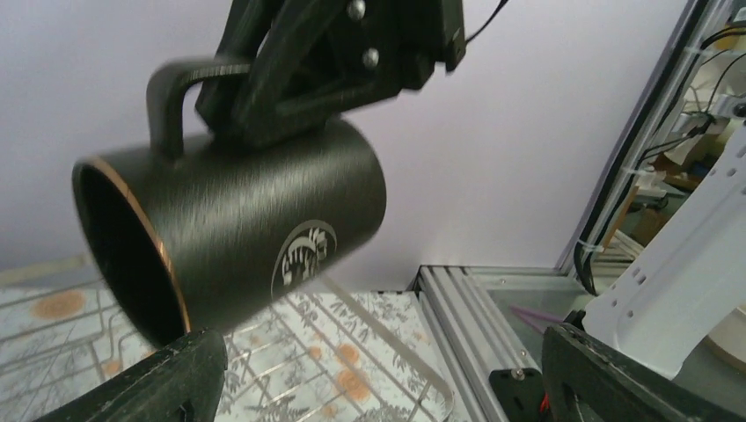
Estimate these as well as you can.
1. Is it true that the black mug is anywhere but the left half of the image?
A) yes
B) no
B) no
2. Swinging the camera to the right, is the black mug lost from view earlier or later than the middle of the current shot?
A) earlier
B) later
A) earlier
